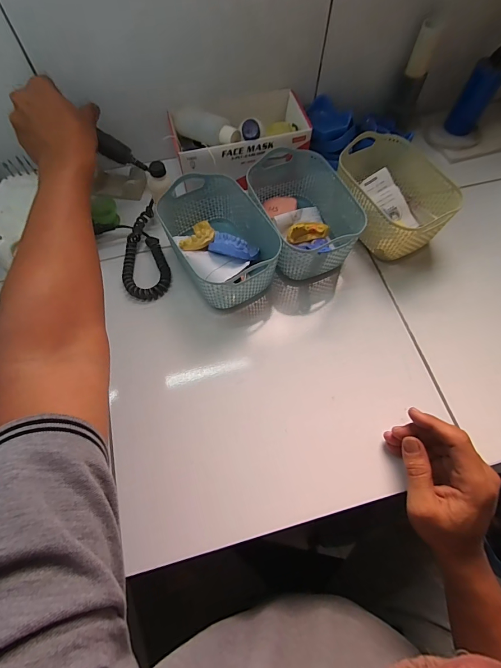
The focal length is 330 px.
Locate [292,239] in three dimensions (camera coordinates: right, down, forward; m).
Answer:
(0.061, -0.139, 0.482)

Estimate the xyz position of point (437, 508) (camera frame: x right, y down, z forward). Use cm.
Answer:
(17.9, 16.8, 31.6)

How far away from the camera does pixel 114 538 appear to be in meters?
0.208

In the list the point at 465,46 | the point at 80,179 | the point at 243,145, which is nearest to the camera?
the point at 80,179

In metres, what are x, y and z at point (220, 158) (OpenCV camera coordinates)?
(-0.044, -0.258, 0.478)

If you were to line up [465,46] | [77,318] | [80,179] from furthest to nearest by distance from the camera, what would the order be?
[465,46] → [80,179] → [77,318]

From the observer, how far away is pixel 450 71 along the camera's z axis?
0.636 metres

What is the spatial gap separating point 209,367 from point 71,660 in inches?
11.50

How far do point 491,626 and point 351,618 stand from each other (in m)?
0.149

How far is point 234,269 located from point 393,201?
0.275 m

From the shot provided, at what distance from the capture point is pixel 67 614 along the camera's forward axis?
158 mm

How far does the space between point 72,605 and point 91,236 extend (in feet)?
0.996

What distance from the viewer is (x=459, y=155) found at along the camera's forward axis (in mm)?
586

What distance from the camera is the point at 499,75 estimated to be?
20.93 inches

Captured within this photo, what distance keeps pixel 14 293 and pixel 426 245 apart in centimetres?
51.4

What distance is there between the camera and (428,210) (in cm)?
48.6

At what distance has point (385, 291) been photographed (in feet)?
1.550

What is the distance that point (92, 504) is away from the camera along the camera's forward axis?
0.200 meters

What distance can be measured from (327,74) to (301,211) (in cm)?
42.6

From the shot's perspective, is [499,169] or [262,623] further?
[499,169]

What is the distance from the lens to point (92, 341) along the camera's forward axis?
0.926ft

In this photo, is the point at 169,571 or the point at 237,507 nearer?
the point at 237,507

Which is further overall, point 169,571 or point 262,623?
point 169,571
